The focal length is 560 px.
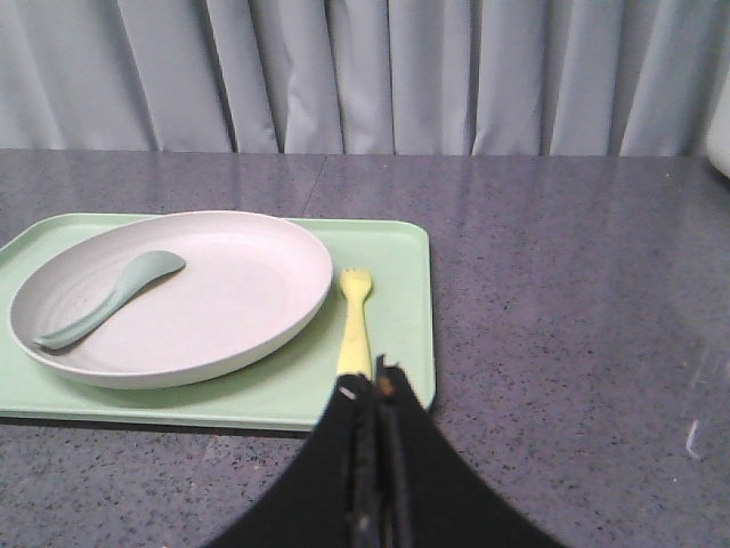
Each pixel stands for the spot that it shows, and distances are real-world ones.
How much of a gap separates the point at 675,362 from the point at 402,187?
0.35m

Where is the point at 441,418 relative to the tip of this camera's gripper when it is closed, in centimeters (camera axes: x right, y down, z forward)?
(4.5, 6.1, 21.7)

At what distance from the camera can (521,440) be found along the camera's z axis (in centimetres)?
31.9

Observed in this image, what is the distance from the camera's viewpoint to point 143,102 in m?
0.77

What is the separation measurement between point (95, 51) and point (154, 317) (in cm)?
48.1

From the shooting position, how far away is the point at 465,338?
1.315 ft

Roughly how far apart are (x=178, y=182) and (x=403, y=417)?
2.085 ft

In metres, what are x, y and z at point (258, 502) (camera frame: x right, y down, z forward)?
(-0.013, 0.030, 0.071)

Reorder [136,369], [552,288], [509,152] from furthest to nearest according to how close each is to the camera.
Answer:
[509,152]
[552,288]
[136,369]

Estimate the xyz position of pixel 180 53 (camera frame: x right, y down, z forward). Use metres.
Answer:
(-0.231, -0.265, 0.723)

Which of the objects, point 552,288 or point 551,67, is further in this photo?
point 551,67

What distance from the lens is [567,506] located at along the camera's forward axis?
281mm

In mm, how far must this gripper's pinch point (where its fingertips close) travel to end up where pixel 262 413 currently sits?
236

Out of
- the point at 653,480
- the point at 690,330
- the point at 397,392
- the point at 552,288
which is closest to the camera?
the point at 397,392

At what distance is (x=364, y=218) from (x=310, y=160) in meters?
0.20

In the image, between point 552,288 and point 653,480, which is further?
point 552,288

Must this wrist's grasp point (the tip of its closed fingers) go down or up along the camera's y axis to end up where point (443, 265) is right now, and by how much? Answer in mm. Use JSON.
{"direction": "up", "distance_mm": 28}

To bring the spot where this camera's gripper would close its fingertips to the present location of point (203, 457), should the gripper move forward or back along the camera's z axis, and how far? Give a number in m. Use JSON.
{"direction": "forward", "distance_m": 0.195}

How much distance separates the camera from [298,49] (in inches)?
28.09

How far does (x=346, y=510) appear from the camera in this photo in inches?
2.66

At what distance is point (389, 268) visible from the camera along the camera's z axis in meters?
0.48

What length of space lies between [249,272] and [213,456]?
0.639 feet

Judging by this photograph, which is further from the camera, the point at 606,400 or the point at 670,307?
the point at 670,307

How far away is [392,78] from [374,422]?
68.8cm

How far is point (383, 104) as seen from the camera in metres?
0.74

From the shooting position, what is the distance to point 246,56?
725mm

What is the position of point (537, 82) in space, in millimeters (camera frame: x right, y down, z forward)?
(218, -220, 698)
